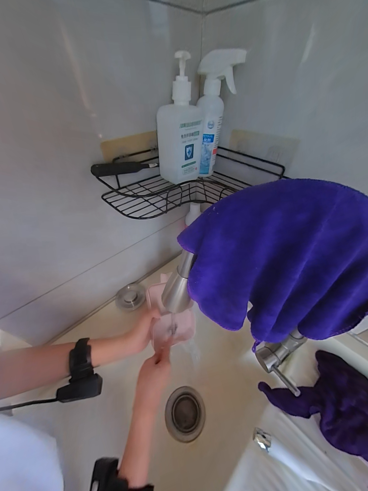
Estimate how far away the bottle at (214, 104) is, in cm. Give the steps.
Edge pixels: (236, 48), (199, 177)
True size ≈ 27.5 cm
Size in pixels = √((236 − 199)² + (177 − 48)²) = 134 px
Focal length ≈ 170 px
Distance from the camera = focal length × true size ÷ size in pixels = 170 × 27.5 ÷ 134 = 34.9 cm
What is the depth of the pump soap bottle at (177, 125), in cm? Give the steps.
Edge pixels: (178, 50), (178, 184)
True size ≈ 25.8 cm
Size in pixels = 184 − 50 = 134 px
Distance from the camera = focal length × true size ÷ size in pixels = 170 × 25.8 ÷ 134 = 32.7 cm
